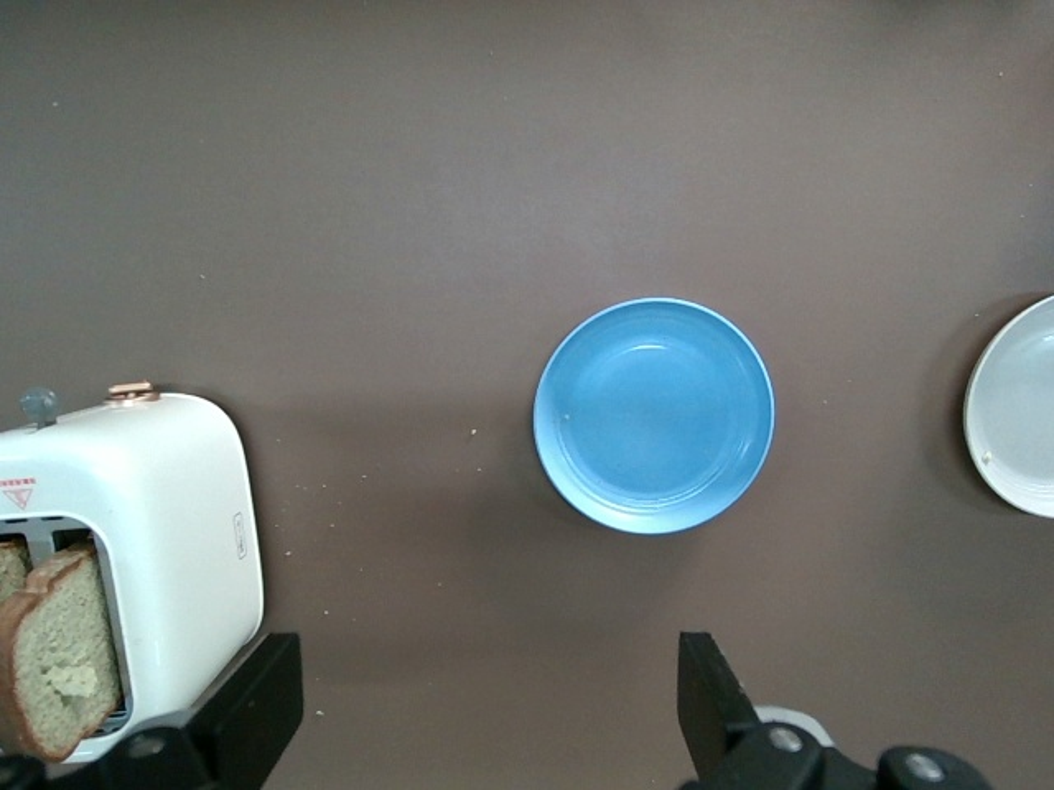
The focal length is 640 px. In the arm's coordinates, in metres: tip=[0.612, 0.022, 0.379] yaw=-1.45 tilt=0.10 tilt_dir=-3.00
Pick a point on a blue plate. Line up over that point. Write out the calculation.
Blue plate: at (652, 402)
Going straight down, the gripper lands at: (519, 389)
Error right in the picture ≈ 0.112 m
Error up in the picture ≈ -0.012 m
Picture right, in the arm's axes = (cos(yaw), sin(yaw)) = (cos(-1.45), sin(-1.45)) = (0.121, -0.993)
Picture up, in the arm's axes = (-sin(yaw), cos(yaw)) = (0.993, 0.121)
Move = error right × picture right + error up × picture up = 0.112 × (0.121, -0.993) + (-0.012) × (0.993, 0.121) = (0.002, -0.113) m
Goal = tip + move = (0.612, 0.022) + (0.002, -0.113) = (0.614, -0.091) m
Distance to move = √(0.002² + (-0.113)²) = 0.113 m
Lined up before the move (within 0.02 m)? 0.113 ≥ 0.02, so no
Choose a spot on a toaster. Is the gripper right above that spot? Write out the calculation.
Toaster: at (140, 473)
Going straight down, the gripper lands at: (519, 389)
Error right in the picture ≈ -0.239 m
Error up in the picture ≈ -0.025 m
Picture right, in the arm's axes = (cos(yaw), sin(yaw)) = (cos(-1.45), sin(-1.45)) = (0.121, -0.993)
Picture up, in the arm's axes = (-sin(yaw), cos(yaw)) = (0.993, 0.121)
Move = error right × picture right + error up × picture up = -0.239 × (0.121, -0.993) + (-0.025) × (0.993, 0.121) = (-0.054, 0.234) m
Goal = tip + move = (0.612, 0.022) + (-0.054, 0.234) = (0.558, 0.256) m
Distance to move = √((-0.054)² + 0.234²) = 0.240 m
Lined up (within 0.02 m)? 0.240 ≥ 0.02, so no
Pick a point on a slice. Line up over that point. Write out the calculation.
Slice: at (60, 682)
Going straight down, the gripper lands at: (519, 389)
Error right in the picture ≈ -0.262 m
Error up in the picture ≈ -0.130 m
Picture right, in the arm's axes = (cos(yaw), sin(yaw)) = (cos(-1.45), sin(-1.45)) = (0.121, -0.993)
Picture up, in the arm's axes = (-sin(yaw), cos(yaw)) = (0.993, 0.121)
Move = error right × picture right + error up × picture up = -0.262 × (0.121, -0.993) + (-0.130) × (0.993, 0.121) = (-0.161, 0.244) m
Goal = tip + move = (0.612, 0.022) + (-0.161, 0.244) = (0.451, 0.266) m
Distance to move = √((-0.161)² + 0.244²) = 0.292 m
Lined up before the move (within 0.02 m)? 0.292 ≥ 0.02, so no
